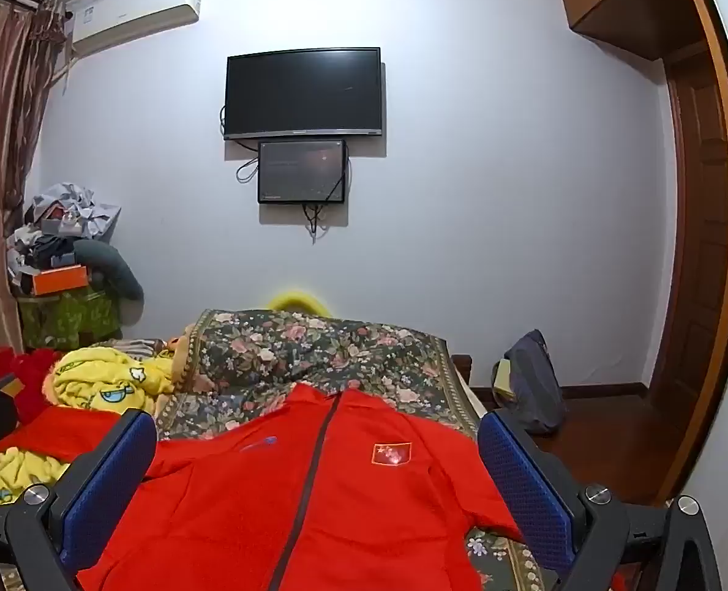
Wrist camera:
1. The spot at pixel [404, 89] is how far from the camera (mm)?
1570mm.
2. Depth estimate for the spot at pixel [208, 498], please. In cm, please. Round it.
43cm.
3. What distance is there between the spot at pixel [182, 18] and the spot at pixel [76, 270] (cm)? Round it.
142cm.
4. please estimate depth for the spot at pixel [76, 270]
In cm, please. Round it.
134cm.
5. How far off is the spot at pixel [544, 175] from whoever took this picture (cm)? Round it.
165cm.
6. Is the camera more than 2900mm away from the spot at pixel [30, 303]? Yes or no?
No.
